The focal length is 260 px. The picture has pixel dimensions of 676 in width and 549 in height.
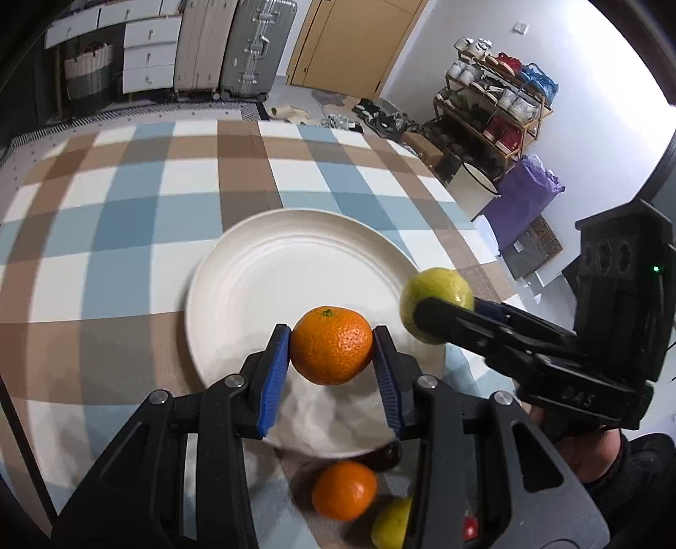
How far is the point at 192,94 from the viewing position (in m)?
1.17

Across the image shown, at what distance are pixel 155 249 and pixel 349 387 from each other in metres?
0.19

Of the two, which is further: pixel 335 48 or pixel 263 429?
pixel 335 48

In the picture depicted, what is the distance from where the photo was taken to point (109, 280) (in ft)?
0.49

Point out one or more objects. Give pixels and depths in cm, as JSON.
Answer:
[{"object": "orange", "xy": [332, 345], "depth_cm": 11.0}, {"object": "plate", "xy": [262, 270], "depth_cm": 20.1}]

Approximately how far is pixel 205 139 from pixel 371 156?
262 millimetres

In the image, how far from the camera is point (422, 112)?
1805 millimetres

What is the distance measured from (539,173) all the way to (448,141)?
0.62m

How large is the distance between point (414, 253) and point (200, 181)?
0.831 ft

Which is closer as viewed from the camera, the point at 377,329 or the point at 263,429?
the point at 263,429

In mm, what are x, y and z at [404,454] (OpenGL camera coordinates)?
(56, -145, -155)

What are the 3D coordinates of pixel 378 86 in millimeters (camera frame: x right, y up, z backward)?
(450, 1706, -2034)

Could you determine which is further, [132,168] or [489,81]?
[489,81]

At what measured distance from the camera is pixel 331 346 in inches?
4.32

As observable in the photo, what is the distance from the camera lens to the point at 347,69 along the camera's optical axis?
180.5 centimetres

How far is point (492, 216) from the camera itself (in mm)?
1193

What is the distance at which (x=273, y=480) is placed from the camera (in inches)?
4.68

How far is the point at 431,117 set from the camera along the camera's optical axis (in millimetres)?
1738
